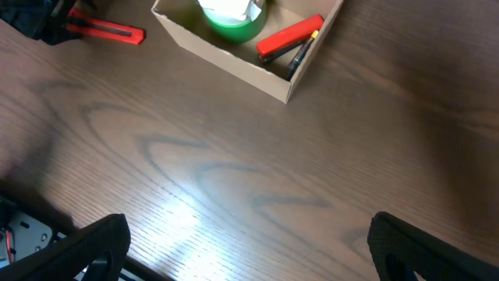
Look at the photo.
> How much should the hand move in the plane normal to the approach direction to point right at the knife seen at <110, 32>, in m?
Move the gripper 0.221 m to the left and 0.060 m up.
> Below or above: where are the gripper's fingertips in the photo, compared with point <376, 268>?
In the photo, the gripper's fingertips are above point <376, 268>.
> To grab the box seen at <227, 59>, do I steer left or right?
From what I can see, left.
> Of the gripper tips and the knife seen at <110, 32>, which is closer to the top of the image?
The knife seen at <110, 32> is closer to the top edge than the gripper tips.
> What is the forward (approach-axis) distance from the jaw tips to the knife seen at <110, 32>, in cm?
I'd say 36.2 cm.
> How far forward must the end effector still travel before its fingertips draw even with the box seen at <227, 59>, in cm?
It's 25.2 cm.
